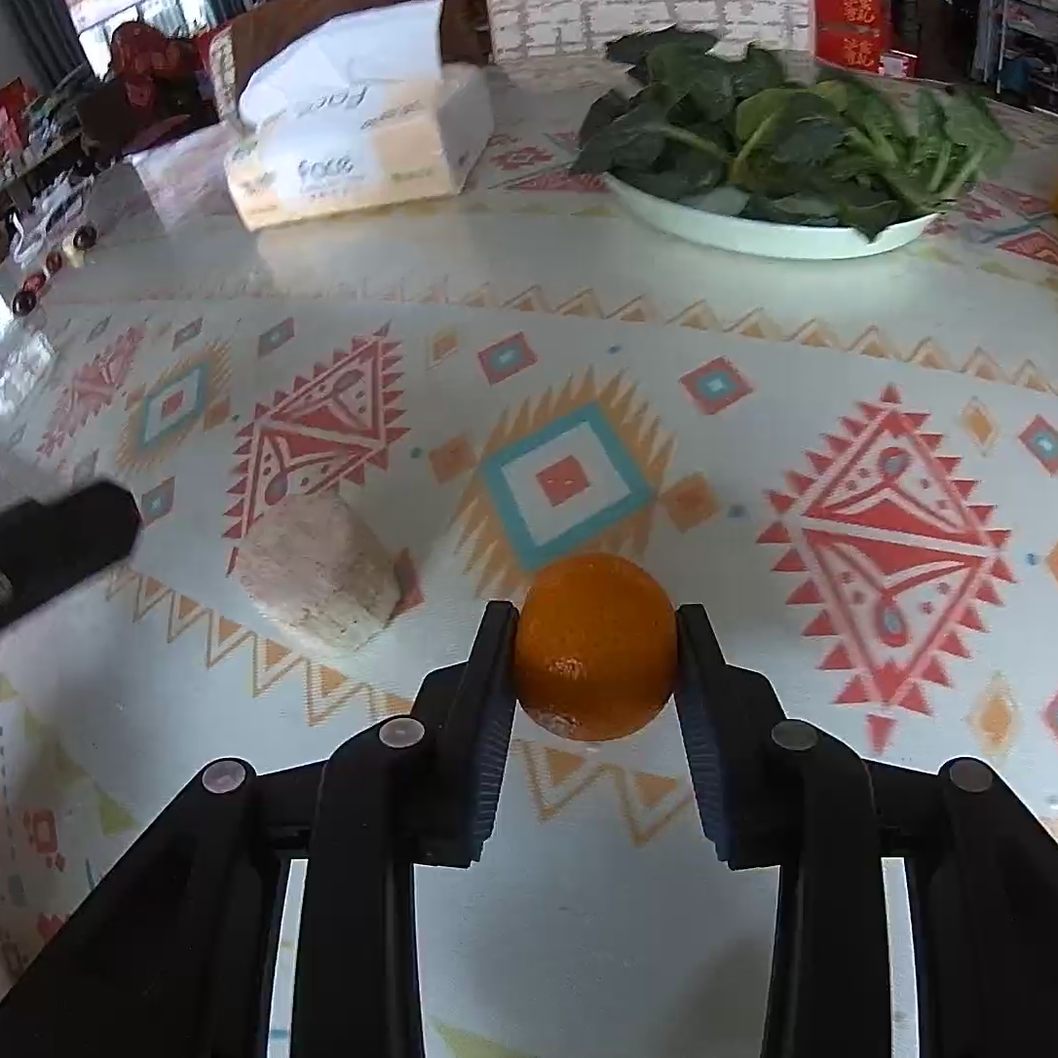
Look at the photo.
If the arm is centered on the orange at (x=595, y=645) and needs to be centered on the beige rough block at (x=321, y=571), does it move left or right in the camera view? left
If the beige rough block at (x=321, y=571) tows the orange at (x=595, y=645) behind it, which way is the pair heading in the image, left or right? left
